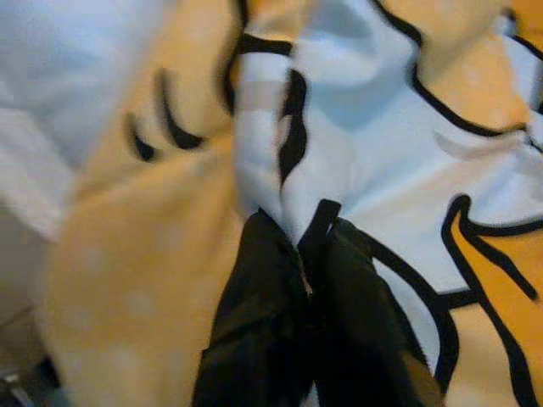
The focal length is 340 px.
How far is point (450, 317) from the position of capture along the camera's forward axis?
0.360 ft

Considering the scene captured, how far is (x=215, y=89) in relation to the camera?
4.27 inches

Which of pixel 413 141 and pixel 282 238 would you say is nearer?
pixel 282 238

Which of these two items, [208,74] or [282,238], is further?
[208,74]

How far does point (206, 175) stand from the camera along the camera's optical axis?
11.0 centimetres

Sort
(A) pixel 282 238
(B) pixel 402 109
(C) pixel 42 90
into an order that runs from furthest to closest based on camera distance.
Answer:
(C) pixel 42 90, (B) pixel 402 109, (A) pixel 282 238

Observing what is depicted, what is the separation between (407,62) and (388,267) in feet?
0.232

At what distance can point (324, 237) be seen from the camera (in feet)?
0.254

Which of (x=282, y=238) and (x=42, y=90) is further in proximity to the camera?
(x=42, y=90)

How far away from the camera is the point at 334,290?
67 mm

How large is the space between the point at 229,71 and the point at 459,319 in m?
0.108

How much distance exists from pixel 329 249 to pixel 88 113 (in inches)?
5.65

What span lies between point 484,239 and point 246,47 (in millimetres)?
110

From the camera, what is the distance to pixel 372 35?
0.108 metres

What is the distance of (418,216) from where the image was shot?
123 millimetres

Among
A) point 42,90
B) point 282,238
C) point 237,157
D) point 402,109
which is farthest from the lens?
point 42,90

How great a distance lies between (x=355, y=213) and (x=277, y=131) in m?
0.039

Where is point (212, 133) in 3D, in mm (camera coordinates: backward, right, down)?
(-109, -18, -22)

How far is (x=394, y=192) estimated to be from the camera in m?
0.122

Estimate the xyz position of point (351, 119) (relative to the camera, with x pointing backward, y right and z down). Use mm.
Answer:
(-113, 27, -27)

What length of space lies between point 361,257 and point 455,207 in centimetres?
8.1

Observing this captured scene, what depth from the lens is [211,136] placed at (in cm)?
10.9

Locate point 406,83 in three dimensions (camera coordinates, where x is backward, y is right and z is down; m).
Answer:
(-0.122, 0.049, -0.042)
